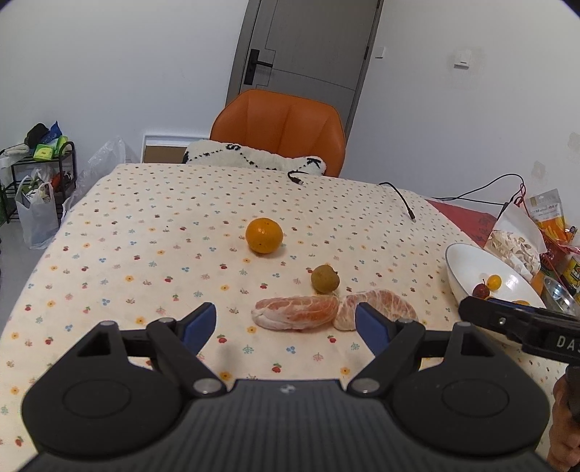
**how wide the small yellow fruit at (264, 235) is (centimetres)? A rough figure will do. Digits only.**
4

